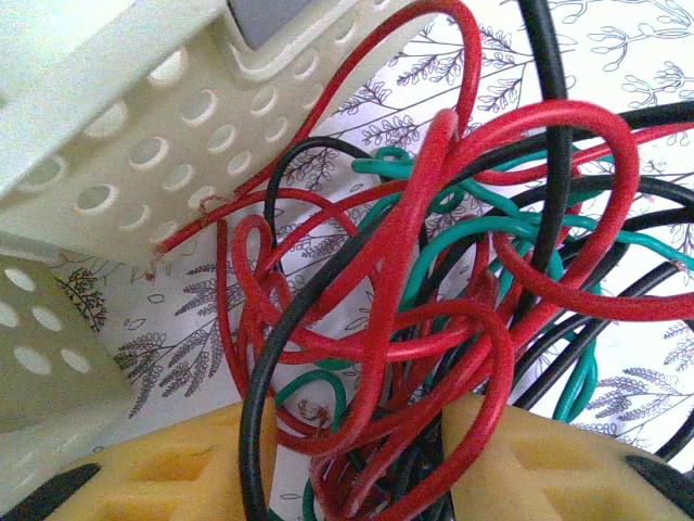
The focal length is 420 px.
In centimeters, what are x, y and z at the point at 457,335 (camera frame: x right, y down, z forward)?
(1.9, 1.4, 7.6)

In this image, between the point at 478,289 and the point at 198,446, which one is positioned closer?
the point at 198,446

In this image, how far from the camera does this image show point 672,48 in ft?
0.477

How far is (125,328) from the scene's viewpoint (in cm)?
13.8

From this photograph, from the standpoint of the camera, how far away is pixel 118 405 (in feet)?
0.408

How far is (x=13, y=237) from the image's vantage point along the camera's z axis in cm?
7.8

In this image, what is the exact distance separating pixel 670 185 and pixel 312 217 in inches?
3.44

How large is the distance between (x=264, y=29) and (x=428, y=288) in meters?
0.067

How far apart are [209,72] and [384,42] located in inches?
2.99

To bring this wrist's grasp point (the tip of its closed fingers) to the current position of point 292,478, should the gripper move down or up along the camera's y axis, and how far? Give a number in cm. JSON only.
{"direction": "down", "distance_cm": 3.0}

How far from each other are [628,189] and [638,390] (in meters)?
0.088

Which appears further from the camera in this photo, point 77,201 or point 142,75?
point 77,201

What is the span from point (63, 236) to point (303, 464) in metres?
0.089

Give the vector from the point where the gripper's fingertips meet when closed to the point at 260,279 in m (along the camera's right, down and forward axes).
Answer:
(-0.028, -0.029, 0.031)

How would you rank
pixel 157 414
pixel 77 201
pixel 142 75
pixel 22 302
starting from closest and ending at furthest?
1. pixel 142 75
2. pixel 77 201
3. pixel 22 302
4. pixel 157 414

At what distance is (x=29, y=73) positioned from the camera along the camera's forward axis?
15.5 centimetres

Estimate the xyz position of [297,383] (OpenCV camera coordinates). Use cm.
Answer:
(-1.6, 3.7, 12.9)

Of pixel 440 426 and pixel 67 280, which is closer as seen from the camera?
pixel 440 426

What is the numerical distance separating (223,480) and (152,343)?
8.7 centimetres

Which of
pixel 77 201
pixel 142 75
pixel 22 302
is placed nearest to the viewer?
pixel 142 75

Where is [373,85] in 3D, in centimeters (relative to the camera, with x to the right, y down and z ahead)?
(0.8, -6.3, 15.0)

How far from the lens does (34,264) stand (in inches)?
5.21

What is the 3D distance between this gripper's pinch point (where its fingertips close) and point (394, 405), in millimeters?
11

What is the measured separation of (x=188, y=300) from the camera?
13.8cm

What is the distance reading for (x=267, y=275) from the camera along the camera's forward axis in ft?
0.413

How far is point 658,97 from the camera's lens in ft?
0.466

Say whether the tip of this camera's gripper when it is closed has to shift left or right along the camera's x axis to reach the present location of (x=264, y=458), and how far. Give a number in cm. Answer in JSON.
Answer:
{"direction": "left", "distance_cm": 1.9}
